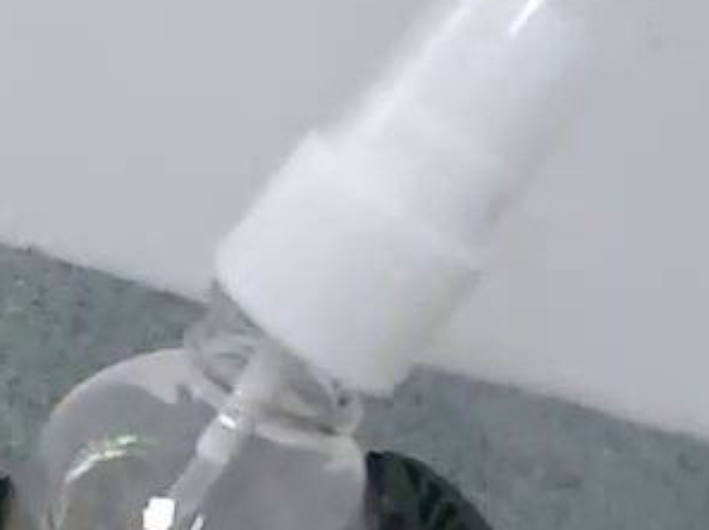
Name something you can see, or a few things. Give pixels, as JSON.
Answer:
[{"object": "capped bottle", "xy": [239, 457]}]

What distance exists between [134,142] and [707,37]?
6.44 inches

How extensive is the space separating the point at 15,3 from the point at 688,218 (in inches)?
8.10

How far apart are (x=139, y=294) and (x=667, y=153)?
0.543ft

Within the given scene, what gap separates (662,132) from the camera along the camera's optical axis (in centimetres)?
31.3

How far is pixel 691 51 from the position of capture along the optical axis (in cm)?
30.0

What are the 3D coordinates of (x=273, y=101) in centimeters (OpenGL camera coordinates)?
(-2.4, 4.8, -31.6)

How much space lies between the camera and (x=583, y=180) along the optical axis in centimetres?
32.2

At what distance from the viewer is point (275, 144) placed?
32.3cm

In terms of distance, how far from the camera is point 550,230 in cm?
33.2

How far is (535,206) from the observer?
32.8 cm

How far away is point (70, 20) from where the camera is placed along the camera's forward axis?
0.309 m

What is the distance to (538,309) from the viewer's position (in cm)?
34.6

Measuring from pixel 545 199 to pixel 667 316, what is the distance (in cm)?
5.5

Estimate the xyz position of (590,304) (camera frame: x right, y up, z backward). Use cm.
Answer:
(7.2, -1.2, -34.3)
